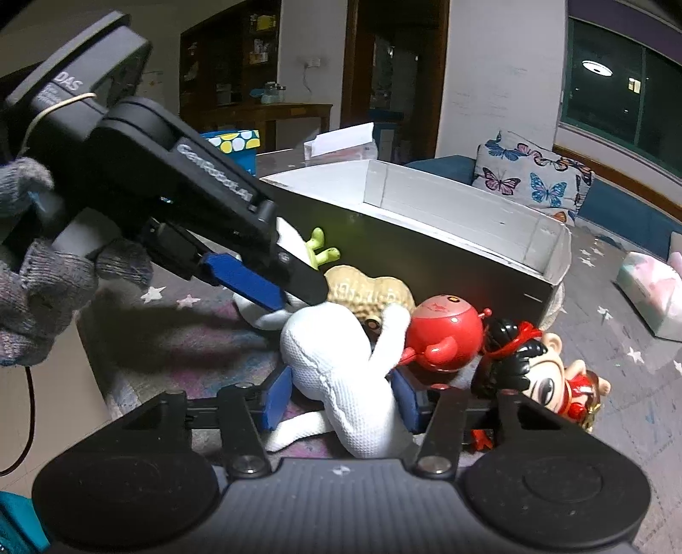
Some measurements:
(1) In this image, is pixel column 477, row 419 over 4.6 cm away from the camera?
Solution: Yes
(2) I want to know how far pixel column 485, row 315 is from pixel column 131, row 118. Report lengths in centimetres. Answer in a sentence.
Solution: I get 21.4 cm.
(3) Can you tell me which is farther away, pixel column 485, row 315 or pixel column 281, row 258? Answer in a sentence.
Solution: It would be pixel column 485, row 315.
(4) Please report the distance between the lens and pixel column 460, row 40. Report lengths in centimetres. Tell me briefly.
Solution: Depth: 144.8 cm.
